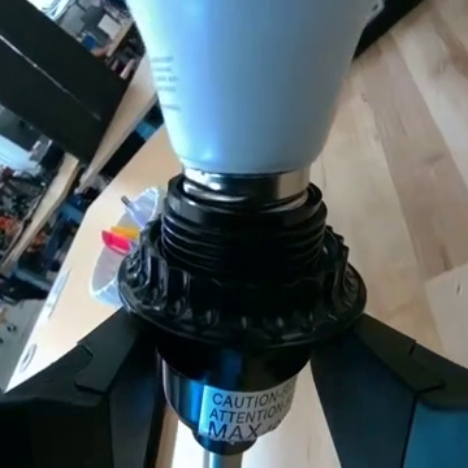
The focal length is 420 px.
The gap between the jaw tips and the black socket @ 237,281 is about 1.5 inches.
